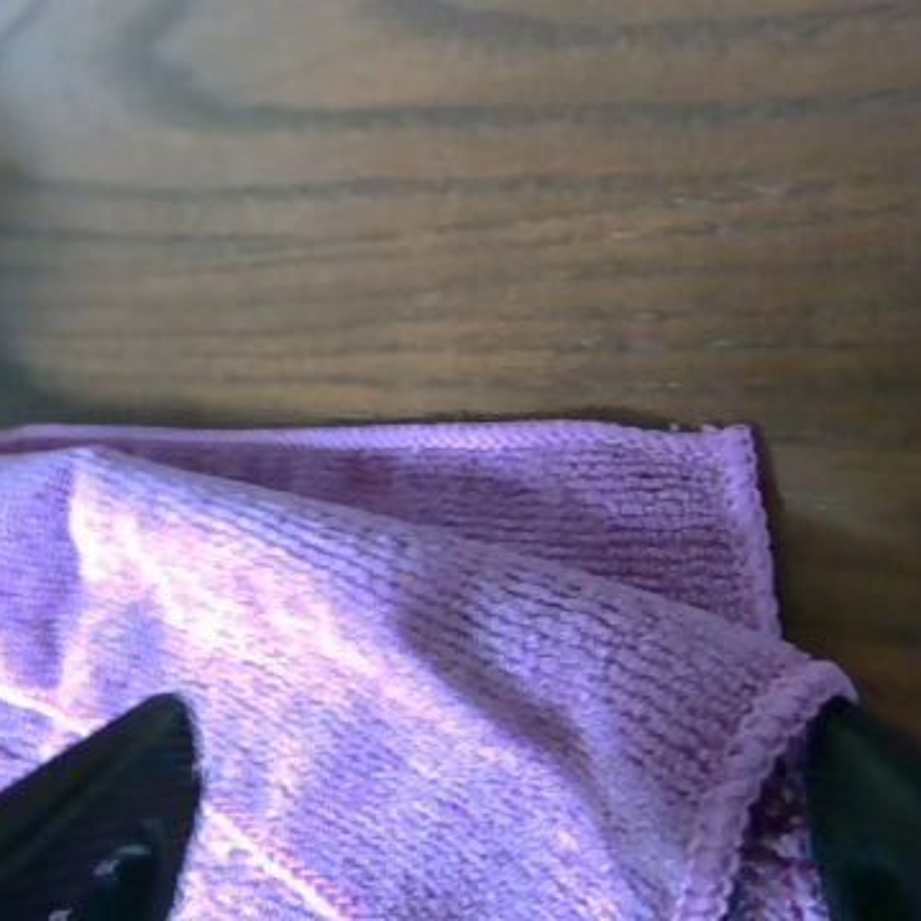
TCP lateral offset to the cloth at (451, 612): 0.2 inches to the left
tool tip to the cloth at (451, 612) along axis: 1.0 inches
